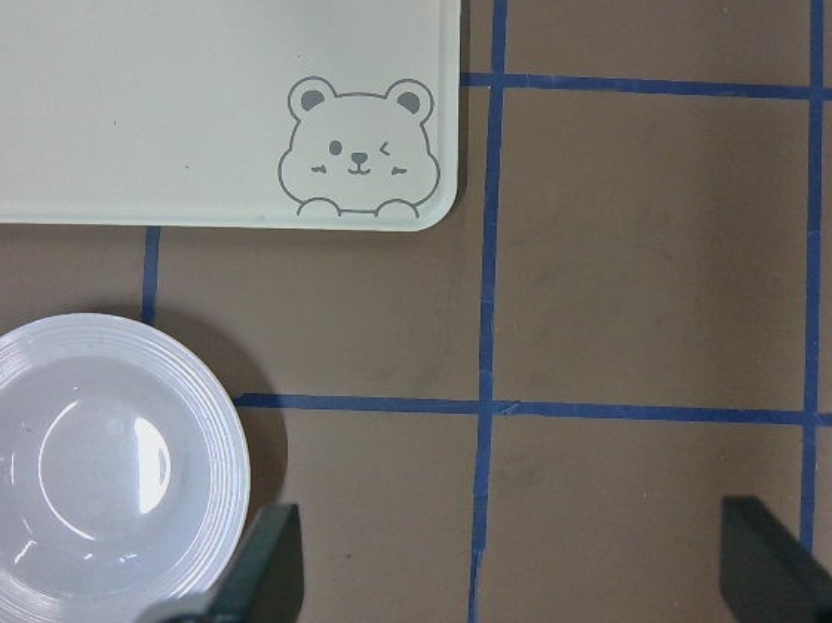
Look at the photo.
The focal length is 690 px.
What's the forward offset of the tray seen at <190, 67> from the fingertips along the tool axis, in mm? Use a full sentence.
Along where the gripper points, the separation between its tips and the tray seen at <190, 67> is 362 millimeters.
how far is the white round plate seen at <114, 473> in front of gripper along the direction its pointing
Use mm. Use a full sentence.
The along-axis distance from the fingertips to the white round plate seen at <114, 473> works out to 318 millimeters.
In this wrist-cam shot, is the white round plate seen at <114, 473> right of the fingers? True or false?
False
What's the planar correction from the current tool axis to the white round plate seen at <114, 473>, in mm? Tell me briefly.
Shift 256 millimeters to the left and 126 millimeters down.
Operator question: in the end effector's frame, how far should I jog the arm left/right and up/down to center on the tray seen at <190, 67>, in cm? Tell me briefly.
Go 20.6 centimeters to the left and 16.4 centimeters up.
